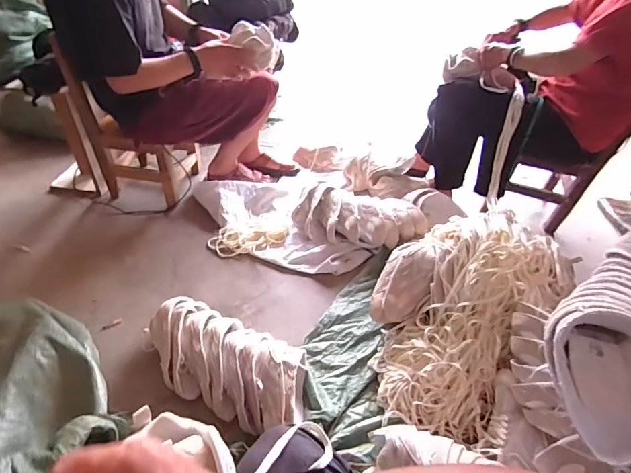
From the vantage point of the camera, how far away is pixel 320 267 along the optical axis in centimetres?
127.8

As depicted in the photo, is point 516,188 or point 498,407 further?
point 516,188

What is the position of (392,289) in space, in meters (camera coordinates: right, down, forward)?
(0.209, 0.144, 1.061)

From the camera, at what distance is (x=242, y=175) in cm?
157.0

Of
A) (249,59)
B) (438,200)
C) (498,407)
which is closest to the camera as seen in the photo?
(498,407)

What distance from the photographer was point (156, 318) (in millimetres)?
992

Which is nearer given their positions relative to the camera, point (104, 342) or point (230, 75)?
point (104, 342)

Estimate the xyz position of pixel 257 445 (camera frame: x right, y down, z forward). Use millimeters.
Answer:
(-68, 246, 464)

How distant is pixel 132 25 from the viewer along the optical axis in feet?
3.29

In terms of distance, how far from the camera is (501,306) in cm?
94.2

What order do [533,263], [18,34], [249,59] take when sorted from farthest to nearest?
[18,34] → [249,59] → [533,263]

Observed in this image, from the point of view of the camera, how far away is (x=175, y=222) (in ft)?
4.51

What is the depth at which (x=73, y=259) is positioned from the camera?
1265mm

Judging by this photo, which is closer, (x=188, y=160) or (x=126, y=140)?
(x=126, y=140)

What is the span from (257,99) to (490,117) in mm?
794

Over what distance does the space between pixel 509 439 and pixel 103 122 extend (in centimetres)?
145.1

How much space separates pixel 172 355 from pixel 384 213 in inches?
30.03

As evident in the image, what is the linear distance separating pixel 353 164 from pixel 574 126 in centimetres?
77.1

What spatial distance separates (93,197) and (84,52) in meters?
0.54

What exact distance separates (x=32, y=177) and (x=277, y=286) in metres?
1.18

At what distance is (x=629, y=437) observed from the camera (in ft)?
1.93

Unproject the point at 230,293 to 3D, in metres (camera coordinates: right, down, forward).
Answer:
(-0.263, 0.177, 1.208)

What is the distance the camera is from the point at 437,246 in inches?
41.96
